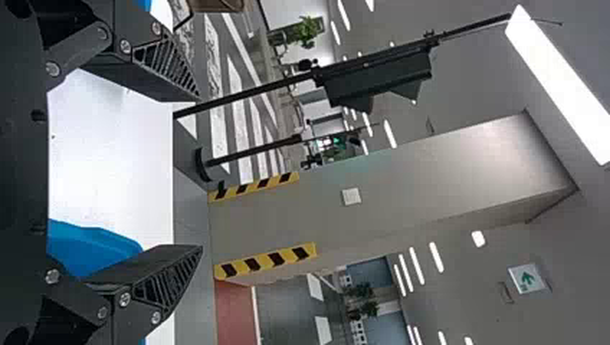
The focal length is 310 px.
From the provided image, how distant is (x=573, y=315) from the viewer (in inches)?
101.32

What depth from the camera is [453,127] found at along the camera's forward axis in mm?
3919

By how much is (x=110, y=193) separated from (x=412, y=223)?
2.115m

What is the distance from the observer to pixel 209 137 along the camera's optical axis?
121.07 inches

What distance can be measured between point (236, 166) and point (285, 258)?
165.5 centimetres

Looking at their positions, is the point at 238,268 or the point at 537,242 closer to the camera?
the point at 238,268

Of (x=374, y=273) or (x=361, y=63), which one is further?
(x=374, y=273)

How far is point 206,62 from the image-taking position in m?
3.700

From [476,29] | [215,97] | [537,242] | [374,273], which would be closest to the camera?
[476,29]

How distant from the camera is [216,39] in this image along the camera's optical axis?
4414 mm

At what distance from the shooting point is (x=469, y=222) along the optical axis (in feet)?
8.100

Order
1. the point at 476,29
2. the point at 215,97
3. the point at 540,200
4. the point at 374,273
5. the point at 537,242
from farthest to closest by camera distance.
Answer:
1. the point at 374,273
2. the point at 215,97
3. the point at 537,242
4. the point at 540,200
5. the point at 476,29

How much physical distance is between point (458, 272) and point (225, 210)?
4.296 metres

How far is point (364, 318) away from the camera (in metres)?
10.714

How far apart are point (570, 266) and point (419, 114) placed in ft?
10.381

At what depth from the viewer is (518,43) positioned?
2.303 metres

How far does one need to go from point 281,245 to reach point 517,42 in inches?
91.81

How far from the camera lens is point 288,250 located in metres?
2.338

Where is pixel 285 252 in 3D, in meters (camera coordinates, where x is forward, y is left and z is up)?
(2.341, 0.181, -0.609)

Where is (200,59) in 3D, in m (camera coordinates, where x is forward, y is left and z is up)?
(3.538, 1.240, 1.270)

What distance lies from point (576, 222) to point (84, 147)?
9.567 feet

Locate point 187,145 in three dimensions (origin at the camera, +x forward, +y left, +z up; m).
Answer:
(2.537, 0.993, 0.205)
